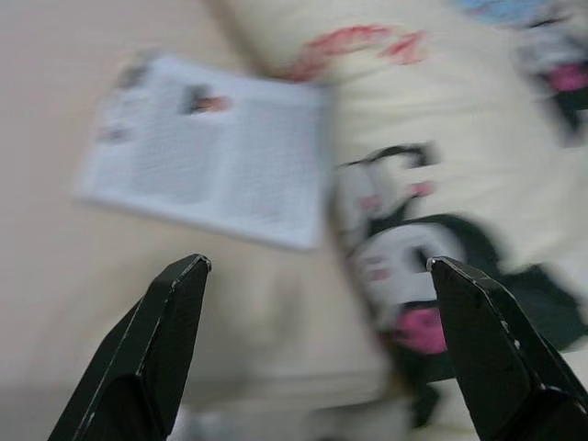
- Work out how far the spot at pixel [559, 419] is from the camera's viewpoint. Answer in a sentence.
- Relative to the camera, the spot at pixel [559, 419] sits at a depth of 2.5 in.
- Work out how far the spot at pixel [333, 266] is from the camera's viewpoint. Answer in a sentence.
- Relative to the camera, the spot at pixel [333, 266] sits at a depth of 13.6 in.
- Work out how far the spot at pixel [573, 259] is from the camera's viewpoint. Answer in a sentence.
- Relative to the camera, the spot at pixel [573, 259] sits at a depth of 10.5 in.
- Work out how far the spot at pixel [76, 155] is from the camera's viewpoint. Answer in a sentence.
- Relative to the camera, the spot at pixel [76, 155] sits at a depth of 13.0 in.
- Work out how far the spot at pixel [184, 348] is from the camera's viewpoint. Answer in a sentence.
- Relative to the camera, the spot at pixel [184, 348] sits at a depth of 3.4 in.
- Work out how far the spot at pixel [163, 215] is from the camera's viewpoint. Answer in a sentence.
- Relative to the camera, the spot at pixel [163, 215] sits at a depth of 12.8 in.
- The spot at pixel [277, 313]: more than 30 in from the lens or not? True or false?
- false
